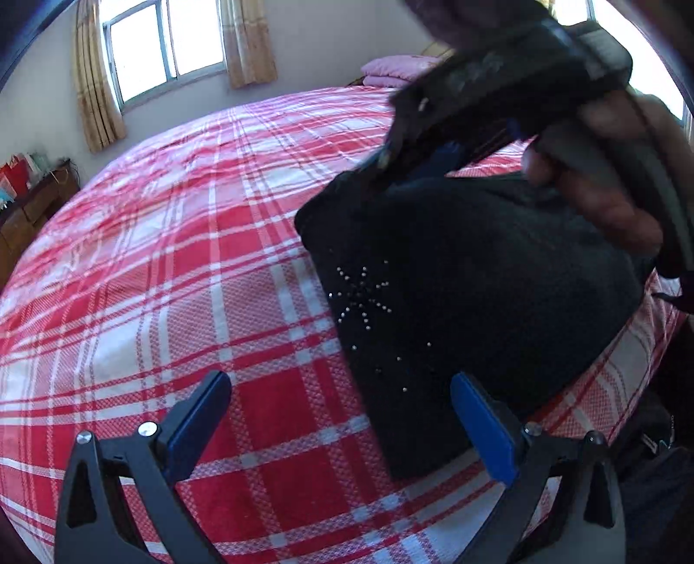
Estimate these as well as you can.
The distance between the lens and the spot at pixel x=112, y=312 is 14.4 centimeters.
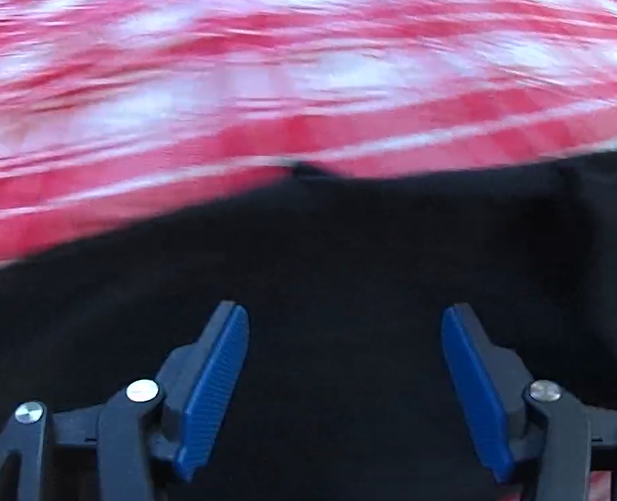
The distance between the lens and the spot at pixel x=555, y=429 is 6.2 centimeters.
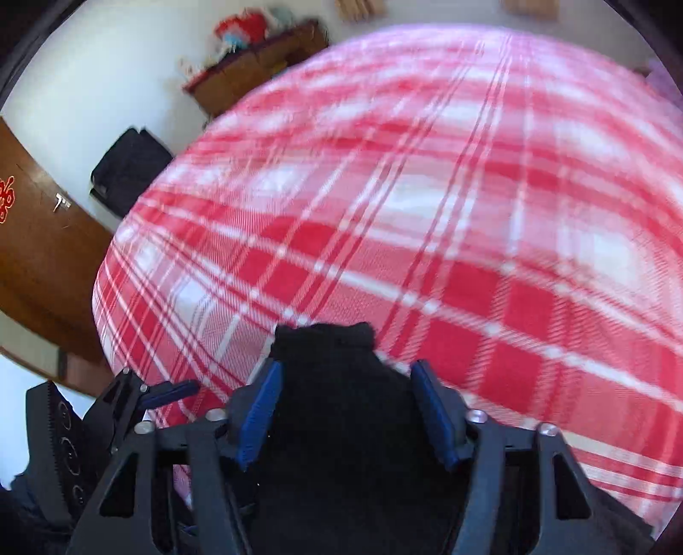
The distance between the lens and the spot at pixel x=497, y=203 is 16.0 centimeters.
